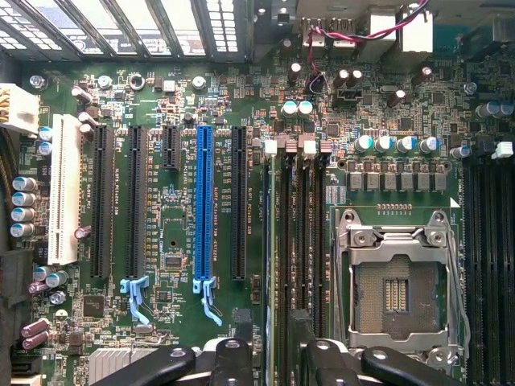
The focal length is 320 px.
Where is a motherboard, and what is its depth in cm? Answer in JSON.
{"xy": [206, 197], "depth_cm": 18.5}
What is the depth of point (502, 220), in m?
0.194
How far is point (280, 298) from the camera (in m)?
0.189
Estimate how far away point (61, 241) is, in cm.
17.8
